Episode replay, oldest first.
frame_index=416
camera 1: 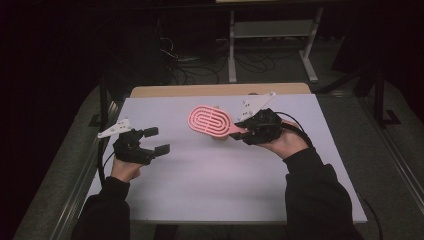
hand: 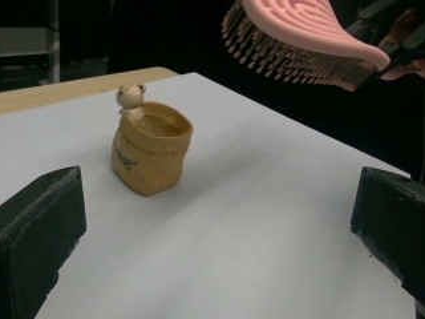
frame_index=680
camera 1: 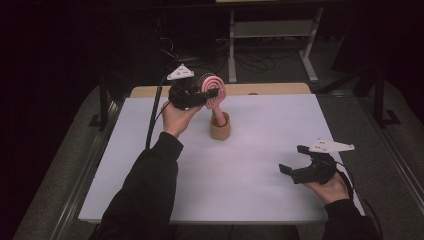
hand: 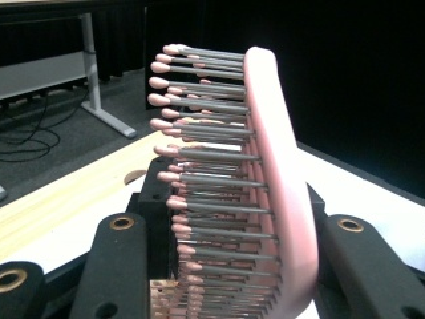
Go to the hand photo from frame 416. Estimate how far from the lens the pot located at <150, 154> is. 28 cm.
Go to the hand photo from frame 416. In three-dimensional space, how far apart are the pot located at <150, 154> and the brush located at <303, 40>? 18 cm.
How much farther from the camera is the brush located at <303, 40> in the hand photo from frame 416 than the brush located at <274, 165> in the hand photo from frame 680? 8 cm.
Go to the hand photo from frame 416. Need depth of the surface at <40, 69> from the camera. 195 cm.
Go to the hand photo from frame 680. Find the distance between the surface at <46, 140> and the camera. 152 cm.
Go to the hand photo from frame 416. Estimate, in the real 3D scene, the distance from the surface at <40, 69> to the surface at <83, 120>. 196 cm.
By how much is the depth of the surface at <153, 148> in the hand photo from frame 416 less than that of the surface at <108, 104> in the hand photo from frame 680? 162 cm.
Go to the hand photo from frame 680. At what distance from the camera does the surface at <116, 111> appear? 185 cm.
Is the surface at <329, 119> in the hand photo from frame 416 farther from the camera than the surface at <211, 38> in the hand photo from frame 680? No.
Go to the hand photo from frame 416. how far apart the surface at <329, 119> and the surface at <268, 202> 89 cm.
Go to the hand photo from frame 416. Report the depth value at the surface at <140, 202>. 30 cm.
